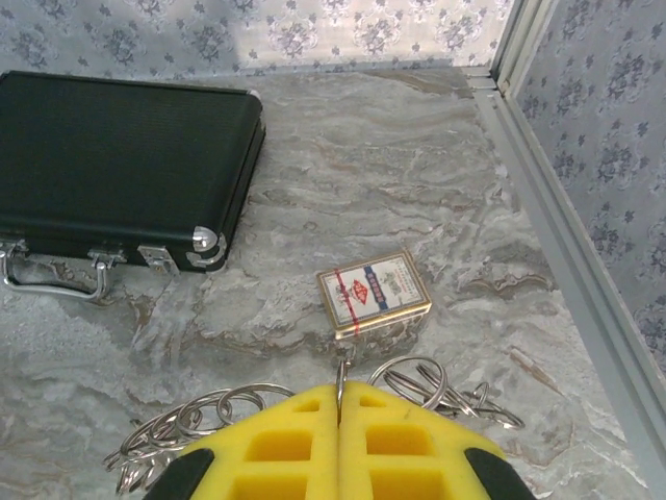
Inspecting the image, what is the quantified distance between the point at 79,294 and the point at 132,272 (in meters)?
0.048

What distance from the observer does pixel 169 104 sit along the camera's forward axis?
424 mm

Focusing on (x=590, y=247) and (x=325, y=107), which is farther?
(x=325, y=107)

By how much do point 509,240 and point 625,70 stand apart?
0.688 ft

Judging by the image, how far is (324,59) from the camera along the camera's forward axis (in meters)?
0.583

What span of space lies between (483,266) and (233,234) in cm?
24.7

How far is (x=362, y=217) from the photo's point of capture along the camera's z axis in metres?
0.429

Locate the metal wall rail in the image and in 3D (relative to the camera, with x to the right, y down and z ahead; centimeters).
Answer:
[562, 240], at (24.1, -1.1, 42.7)

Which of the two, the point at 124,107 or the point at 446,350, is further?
the point at 124,107

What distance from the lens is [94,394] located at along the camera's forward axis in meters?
0.326

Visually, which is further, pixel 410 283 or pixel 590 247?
pixel 590 247

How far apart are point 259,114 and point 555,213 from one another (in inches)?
13.58

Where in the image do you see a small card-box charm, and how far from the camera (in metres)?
(374,293), 0.359 metres

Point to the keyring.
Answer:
(340, 371)

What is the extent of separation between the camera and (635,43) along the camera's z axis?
39.8 cm

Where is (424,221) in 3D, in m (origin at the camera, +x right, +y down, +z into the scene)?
(0.094, -0.031, 0.427)

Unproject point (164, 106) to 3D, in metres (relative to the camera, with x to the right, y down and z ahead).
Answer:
(-0.177, -0.150, 0.422)

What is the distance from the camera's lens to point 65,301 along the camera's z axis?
37.1cm

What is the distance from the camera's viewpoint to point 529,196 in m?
0.458

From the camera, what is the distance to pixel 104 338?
1.155 ft
